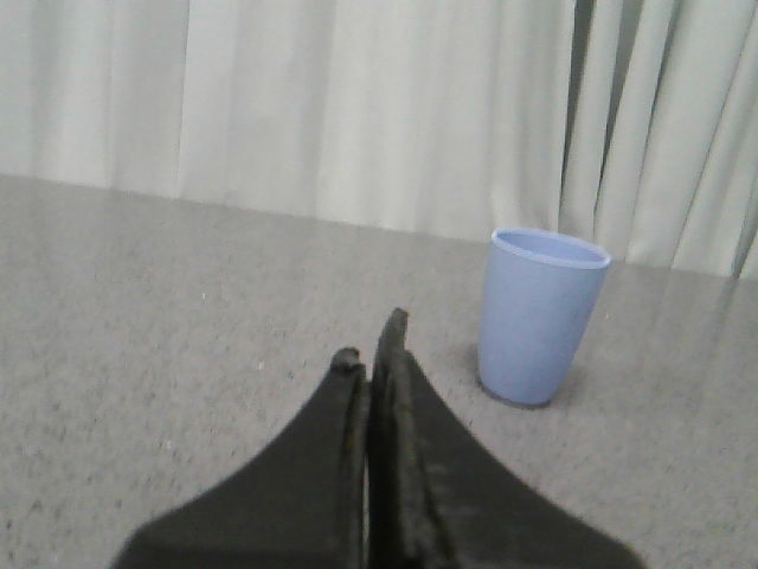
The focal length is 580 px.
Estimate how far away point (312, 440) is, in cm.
8.3
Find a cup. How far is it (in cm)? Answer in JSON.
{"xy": [543, 279], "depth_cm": 36.5}
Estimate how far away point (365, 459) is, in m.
0.101
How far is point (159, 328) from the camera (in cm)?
42.9
